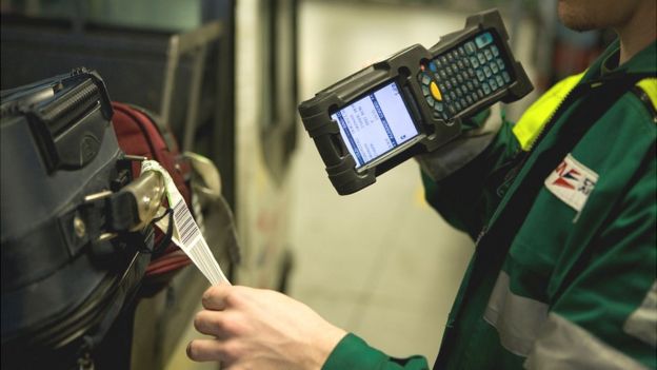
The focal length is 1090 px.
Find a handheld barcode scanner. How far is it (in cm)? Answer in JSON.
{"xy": [411, 102], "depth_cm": 105.4}
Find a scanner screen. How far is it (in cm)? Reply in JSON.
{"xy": [375, 123], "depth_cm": 103.1}
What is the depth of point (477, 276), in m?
1.001
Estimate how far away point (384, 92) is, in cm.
104.2
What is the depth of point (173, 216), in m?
0.938
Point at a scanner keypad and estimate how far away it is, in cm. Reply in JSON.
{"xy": [463, 76], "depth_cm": 109.4}
